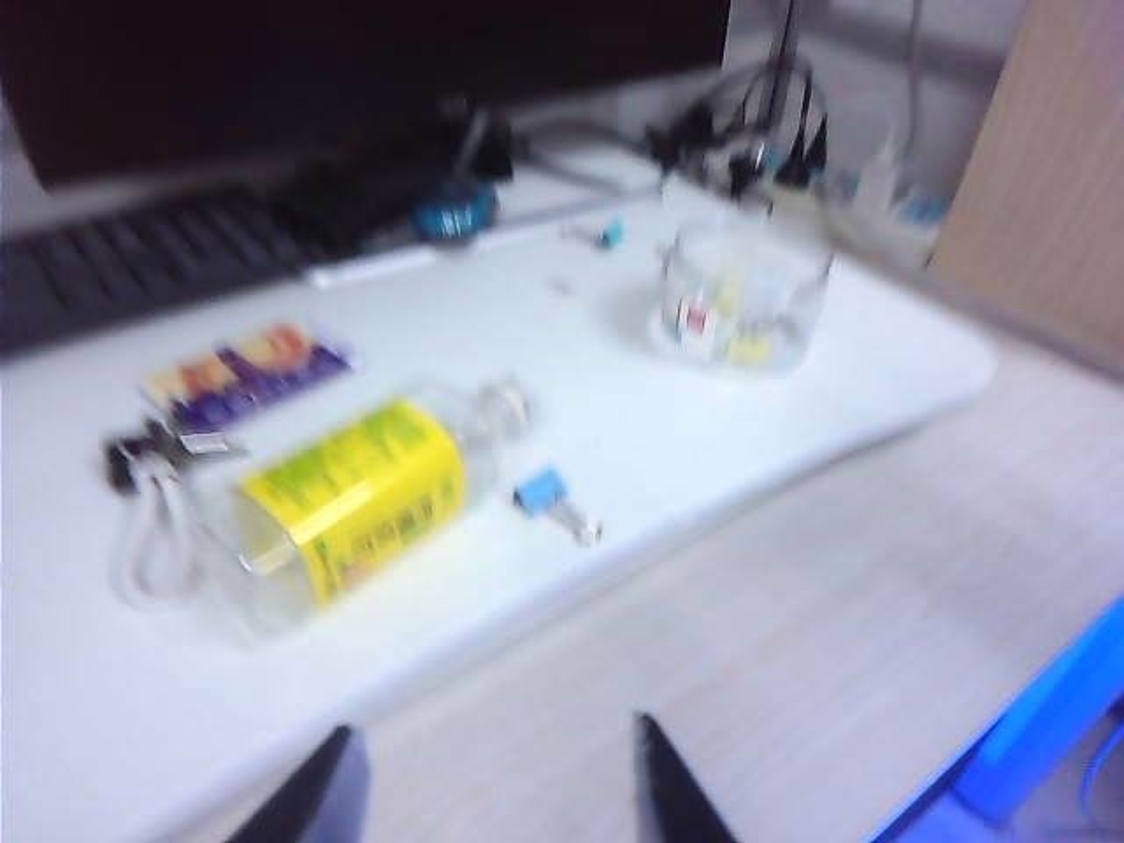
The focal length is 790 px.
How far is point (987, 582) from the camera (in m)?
0.455
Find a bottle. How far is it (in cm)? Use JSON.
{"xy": [338, 508], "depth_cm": 32.5}
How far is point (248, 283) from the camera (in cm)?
53.7
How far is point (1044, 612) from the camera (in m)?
0.440
